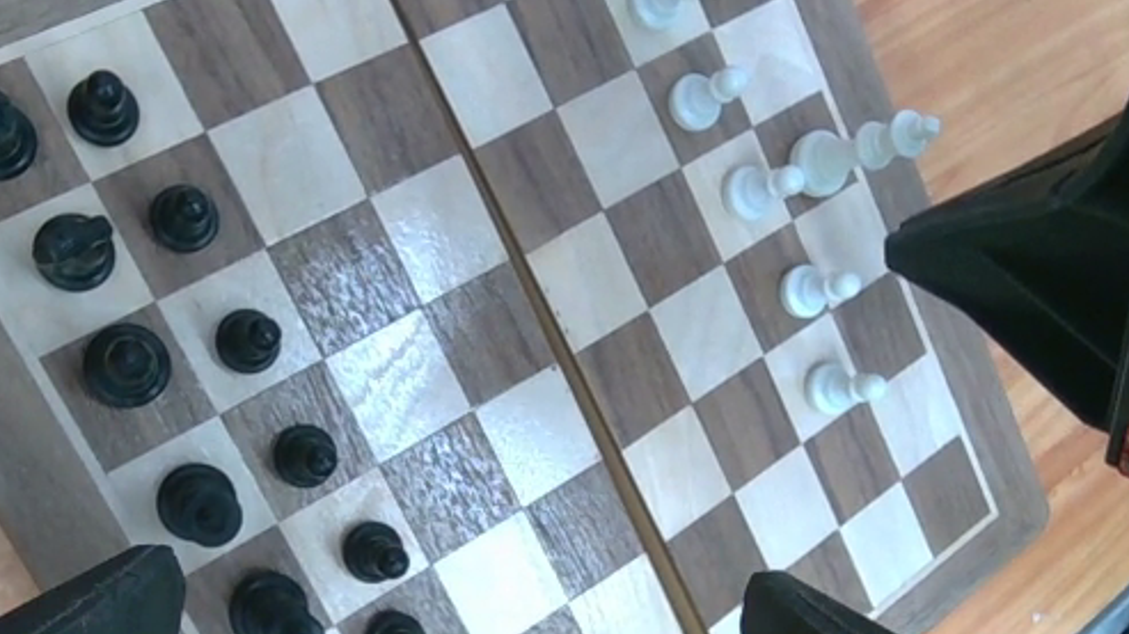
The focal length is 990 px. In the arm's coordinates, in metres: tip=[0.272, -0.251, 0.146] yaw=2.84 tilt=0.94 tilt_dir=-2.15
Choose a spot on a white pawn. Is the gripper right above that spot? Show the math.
White pawn: at (704, 92)
Where the gripper would land: (309, 536)
Gap right in the picture ≈ 0.107 m
Gap up in the picture ≈ 0.127 m
Picture right, in the arm's axes = (cos(yaw), sin(yaw)) = (cos(2.84), sin(2.84)) = (-0.955, 0.297)
Picture up, in the arm's axes = (-sin(yaw), cos(yaw)) = (-0.297, -0.955)
Move = gap right * picture right + gap up * picture up = 0.107 * (-0.955, 0.297) + 0.127 * (-0.297, -0.955) = (-0.140, -0.090) m
New position = tip + move = (0.272, -0.251) + (-0.140, -0.090) = (0.132, -0.341) m
Distance to move = sqrt((-0.140)^2 + (-0.090)^2) = 0.166 m
Lined up (within 0.02 m)? 0.166 >= 0.02, so no
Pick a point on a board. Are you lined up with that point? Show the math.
Board: at (291, 111)
Where the gripper would land: (309, 536)
Gap right in the picture ≈ -0.008 m
Gap up in the picture ≈ 0.105 m
Picture right, in the arm's axes = (cos(yaw), sin(yaw)) = (cos(2.84), sin(2.84)) = (-0.955, 0.297)
Picture up, in the arm's axes = (-sin(yaw), cos(yaw)) = (-0.297, -0.955)
Move = gap right * picture right + gap up * picture up = -0.008 * (-0.955, 0.297) + 0.105 * (-0.297, -0.955) = (-0.024, -0.103) m
New position = tip + move = (0.272, -0.251) + (-0.024, -0.103) = (0.248, -0.354) m
Distance to move = sqrt((-0.024)^2 + (-0.103)^2) = 0.106 m
Lined up (within 0.02 m)? 0.106 >= 0.02, so no
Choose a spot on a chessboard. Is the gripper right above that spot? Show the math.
Chessboard: at (285, 294)
Where the gripper would land: (309, 536)
Gap right in the picture ≈ -0.008 m
Gap up in the picture ≈ 0.060 m
Picture right, in the arm's axes = (cos(yaw), sin(yaw)) = (cos(2.84), sin(2.84)) = (-0.955, 0.297)
Picture up, in the arm's axes = (-sin(yaw), cos(yaw)) = (-0.297, -0.955)
Move = gap right * picture right + gap up * picture up = -0.008 * (-0.955, 0.297) + 0.060 * (-0.297, -0.955) = (-0.010, -0.060) m
New position = tip + move = (0.272, -0.251) + (-0.010, -0.060) = (0.262, -0.311) m
Distance to move = sqrt((-0.010)^2 + (-0.060)^2) = 0.061 m
Lined up (within 0.02 m)? 0.061 >= 0.02, so no
